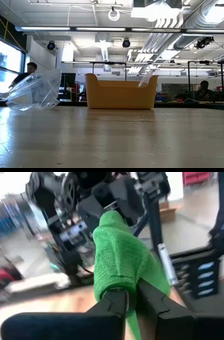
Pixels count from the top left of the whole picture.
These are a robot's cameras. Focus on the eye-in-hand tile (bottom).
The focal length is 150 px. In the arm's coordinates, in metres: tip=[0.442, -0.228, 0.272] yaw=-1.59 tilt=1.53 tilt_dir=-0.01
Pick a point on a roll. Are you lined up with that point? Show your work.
Roll: at (118, 258)
Where the gripper would land if it went straight down: (130, 283)
Gap right in the image ≈ -0.004 m
Gap up in the image ≈ -0.003 m
Image right, in the arm's axes = (cos(yaw), sin(yaw)) = (cos(-1.59), sin(-1.59)) = (-0.019, -1.000)
Image up, in the arm's axes = (-sin(yaw), cos(yaw)) = (1.000, -0.019)
Move = gap right × image right + gap up × image up = -0.004 × (-0.019, -1.000) + (-0.003) × (1.000, -0.019) = (-0.003, 0.004) m
New position = tip + move = (0.442, -0.228) + (-0.003, 0.004) = (0.439, -0.224) m
Length of the move = √((-0.003)² + 0.004²) = 0.005 m
Lined up (within 0.02 m)? 0.005 < 0.02, so yes
